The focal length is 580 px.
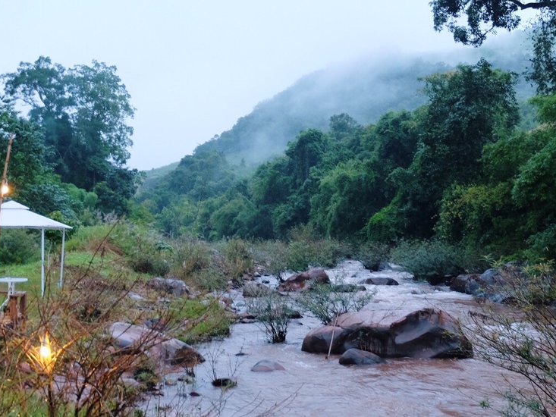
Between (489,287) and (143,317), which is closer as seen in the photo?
(143,317)

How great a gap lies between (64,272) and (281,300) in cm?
608

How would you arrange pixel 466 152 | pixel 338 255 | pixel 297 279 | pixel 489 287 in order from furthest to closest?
pixel 338 255, pixel 466 152, pixel 297 279, pixel 489 287

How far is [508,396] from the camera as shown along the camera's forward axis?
14.5 ft

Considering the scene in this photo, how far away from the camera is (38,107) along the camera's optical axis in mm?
40387

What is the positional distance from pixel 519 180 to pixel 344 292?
572 centimetres

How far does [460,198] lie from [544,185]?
7.99 m

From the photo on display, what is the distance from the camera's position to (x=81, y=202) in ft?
95.4

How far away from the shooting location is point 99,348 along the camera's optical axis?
325 cm

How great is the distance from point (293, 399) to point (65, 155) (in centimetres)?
3640

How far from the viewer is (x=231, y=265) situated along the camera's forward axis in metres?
20.4

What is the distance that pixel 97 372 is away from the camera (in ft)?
10.5

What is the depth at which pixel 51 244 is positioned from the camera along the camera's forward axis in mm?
19438

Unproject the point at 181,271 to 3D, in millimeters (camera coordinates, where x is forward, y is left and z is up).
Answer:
(18161, 3080, -1993)

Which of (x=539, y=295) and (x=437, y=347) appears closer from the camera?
(x=539, y=295)

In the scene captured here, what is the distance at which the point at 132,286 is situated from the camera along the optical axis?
3949 mm

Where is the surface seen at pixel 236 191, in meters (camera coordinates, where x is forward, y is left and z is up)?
(56.69, 4.17, 1.68)

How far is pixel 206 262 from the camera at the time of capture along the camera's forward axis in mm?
19681

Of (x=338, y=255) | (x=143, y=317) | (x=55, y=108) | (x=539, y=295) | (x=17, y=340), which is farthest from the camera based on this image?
(x=55, y=108)

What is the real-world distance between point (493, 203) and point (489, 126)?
6.01 m

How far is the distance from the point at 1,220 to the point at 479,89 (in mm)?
20790

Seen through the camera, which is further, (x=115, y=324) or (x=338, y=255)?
(x=338, y=255)

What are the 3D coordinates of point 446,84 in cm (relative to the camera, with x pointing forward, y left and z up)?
(2773, -785, 582)
